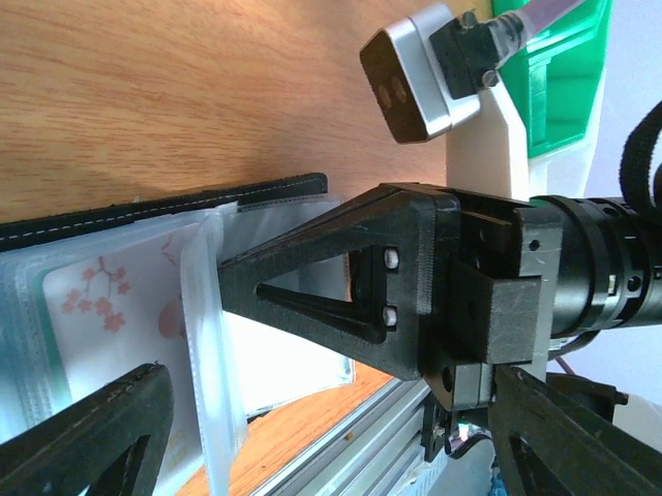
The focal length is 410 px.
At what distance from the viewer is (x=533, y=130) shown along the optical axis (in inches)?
16.62

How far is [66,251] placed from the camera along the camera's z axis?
0.324 feet

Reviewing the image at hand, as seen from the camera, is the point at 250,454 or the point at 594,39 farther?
the point at 594,39

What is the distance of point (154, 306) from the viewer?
0.121m

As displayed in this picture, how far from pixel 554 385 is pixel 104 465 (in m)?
0.418

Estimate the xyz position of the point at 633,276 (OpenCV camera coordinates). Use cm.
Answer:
(11.2, 1.2, 14.7)

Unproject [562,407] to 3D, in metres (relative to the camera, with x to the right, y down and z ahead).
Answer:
(0.041, 0.029, 0.071)

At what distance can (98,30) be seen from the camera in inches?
4.33

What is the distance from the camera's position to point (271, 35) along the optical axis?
16.0 centimetres

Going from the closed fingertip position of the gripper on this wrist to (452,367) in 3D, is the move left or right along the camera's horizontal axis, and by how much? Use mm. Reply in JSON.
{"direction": "right", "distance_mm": 38}

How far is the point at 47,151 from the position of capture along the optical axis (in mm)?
105

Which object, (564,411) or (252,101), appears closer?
(564,411)

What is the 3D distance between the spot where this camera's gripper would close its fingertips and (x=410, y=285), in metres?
0.050

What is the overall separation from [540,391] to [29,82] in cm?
13.6

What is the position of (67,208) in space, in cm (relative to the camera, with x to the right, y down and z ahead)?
(-7.2, -1.0, 11.1)

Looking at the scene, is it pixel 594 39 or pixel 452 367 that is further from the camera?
pixel 594 39

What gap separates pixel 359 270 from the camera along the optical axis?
6.54 inches

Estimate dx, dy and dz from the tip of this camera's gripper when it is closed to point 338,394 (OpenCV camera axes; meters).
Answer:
(0.006, 0.058, 0.153)

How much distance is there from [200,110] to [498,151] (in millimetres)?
103

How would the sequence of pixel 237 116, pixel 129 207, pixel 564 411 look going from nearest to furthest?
pixel 564 411
pixel 129 207
pixel 237 116

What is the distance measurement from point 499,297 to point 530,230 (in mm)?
20

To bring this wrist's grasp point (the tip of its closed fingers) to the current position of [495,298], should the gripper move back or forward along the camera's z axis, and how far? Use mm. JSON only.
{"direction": "forward", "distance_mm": 18}

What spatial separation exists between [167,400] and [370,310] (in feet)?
0.292

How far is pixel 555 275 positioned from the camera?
0.113 m

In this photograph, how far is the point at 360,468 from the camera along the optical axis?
28.9cm

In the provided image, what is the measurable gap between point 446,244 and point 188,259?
8.2 centimetres

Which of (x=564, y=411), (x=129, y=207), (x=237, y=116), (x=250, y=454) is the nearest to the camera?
(x=564, y=411)
